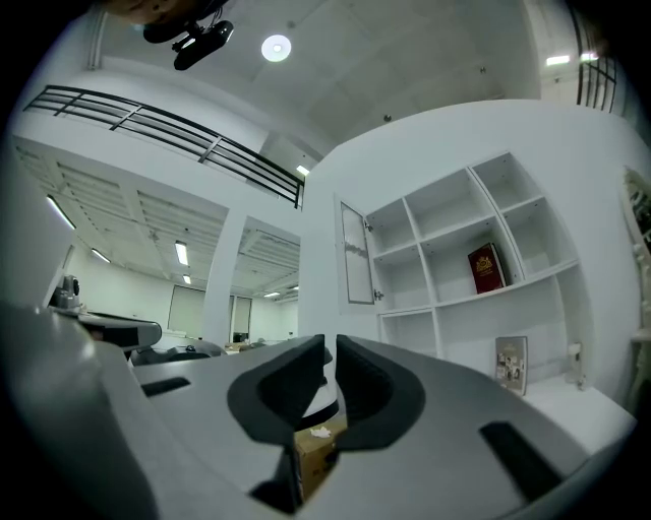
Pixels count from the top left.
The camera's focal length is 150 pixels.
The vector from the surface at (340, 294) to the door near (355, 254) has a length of 26 cm.
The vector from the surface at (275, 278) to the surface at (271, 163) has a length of 335 cm.
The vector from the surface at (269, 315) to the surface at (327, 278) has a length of 627 cm.
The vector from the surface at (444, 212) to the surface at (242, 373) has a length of 120 cm.
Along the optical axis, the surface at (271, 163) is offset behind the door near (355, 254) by 165 cm.
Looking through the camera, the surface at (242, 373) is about 5 cm away.
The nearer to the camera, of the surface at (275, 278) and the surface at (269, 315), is the surface at (275, 278).
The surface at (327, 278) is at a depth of 155 cm.
